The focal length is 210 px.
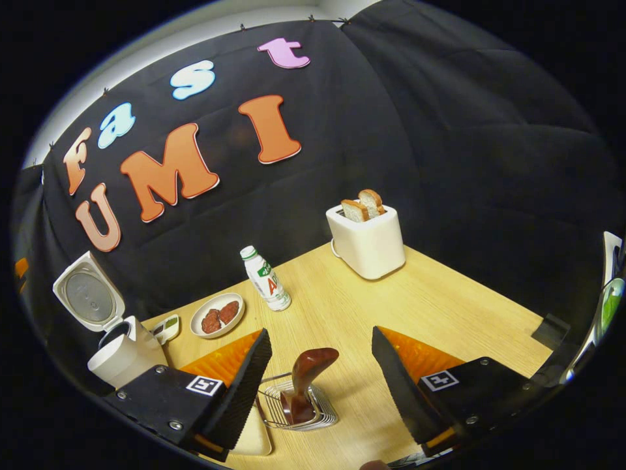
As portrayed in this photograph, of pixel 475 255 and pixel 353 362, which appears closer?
pixel 353 362

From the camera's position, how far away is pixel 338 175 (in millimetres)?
776

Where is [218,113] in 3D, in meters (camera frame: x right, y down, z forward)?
(-0.348, -0.505, 0.583)

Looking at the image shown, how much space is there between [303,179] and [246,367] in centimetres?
73.3

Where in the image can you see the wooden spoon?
(304,382)

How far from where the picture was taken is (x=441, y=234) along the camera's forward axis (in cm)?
76.9

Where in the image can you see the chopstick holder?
(298,408)

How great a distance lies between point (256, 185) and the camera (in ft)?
2.340

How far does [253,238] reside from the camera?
2.530ft

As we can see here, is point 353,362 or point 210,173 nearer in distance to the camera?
point 353,362

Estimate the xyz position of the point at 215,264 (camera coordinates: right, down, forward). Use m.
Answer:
(-0.390, 0.129, 0.759)

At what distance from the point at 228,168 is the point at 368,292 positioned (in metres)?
0.636

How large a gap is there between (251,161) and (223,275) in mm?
514

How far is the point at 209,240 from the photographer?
72.6 cm

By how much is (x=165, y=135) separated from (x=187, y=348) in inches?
32.51

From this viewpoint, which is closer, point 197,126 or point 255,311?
point 255,311

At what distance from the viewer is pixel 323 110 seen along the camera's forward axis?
0.674 metres

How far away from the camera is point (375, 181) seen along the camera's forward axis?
81.2cm

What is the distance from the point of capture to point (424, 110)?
0.571 metres
